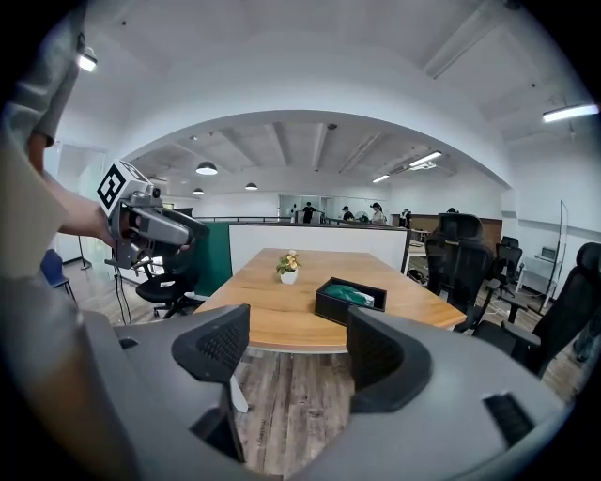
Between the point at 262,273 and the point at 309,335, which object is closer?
the point at 309,335

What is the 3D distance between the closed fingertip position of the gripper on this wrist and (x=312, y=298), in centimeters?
48.5

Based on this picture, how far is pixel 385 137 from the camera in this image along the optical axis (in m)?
3.226

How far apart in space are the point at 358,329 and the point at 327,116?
1.844 m

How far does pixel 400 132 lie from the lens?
1310 mm

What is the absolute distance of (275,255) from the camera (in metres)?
1.134

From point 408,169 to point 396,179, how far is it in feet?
5.859

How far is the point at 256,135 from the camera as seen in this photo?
3788mm

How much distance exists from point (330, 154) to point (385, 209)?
12.179 feet

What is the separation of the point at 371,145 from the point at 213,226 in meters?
4.715

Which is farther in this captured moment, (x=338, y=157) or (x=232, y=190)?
(x=232, y=190)

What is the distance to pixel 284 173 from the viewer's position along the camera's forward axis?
5987mm

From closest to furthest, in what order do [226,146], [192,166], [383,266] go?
1. [383,266]
2. [226,146]
3. [192,166]

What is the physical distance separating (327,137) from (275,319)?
4.907 m

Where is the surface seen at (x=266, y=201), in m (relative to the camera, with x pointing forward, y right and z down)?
(6.158, -1.596, -1.608)

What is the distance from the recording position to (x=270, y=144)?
14.293 feet

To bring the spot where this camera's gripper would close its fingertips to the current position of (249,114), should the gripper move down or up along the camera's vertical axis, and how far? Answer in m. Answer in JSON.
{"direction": "up", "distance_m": 1.394}

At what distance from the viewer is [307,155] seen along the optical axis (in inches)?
211.67

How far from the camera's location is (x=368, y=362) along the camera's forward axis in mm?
57

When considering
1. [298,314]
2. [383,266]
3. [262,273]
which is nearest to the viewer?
[298,314]

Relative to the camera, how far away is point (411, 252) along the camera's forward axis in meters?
1.479

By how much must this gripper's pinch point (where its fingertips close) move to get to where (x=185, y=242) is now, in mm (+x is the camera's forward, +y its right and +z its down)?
(56, -151, -46)

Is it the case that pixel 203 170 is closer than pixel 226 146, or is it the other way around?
pixel 203 170

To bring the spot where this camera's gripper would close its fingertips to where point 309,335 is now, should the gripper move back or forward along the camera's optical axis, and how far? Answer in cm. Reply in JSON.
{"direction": "forward", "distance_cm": 24.8}

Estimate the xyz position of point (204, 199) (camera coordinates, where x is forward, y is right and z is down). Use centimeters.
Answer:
(606.2, -478.0, -185.3)

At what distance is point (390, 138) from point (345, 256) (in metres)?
4.215

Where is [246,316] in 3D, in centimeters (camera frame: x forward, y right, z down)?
(7.9, -3.5, 4.9)
